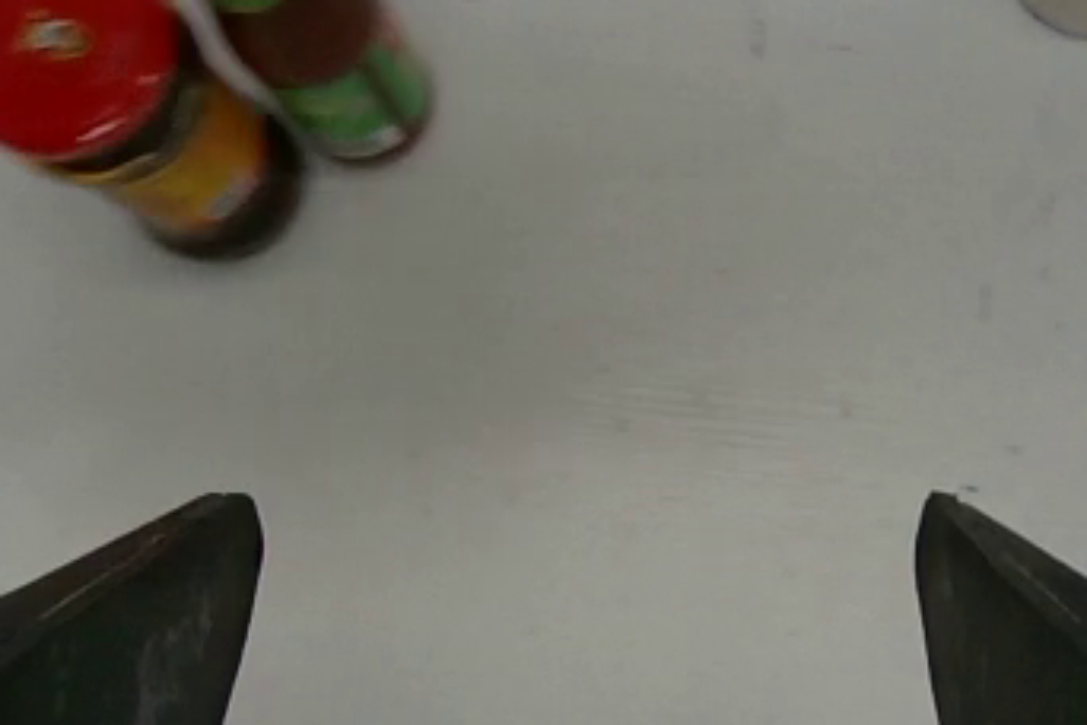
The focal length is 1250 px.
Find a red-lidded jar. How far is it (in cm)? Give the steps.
Location: (74, 65)
Endpoints: (57, 175), (192, 40)
Apparent span = sqrt((192 - 57)**2 + (175 - 40)**2) = 191 px
Physical span ~ 5.5 cm
Depth = focal length * physical span / apparent span = 1250 * 5.5 / 191 = 36.0 cm
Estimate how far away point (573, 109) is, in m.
0.479
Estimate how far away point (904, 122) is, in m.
0.472
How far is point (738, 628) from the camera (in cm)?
44.4
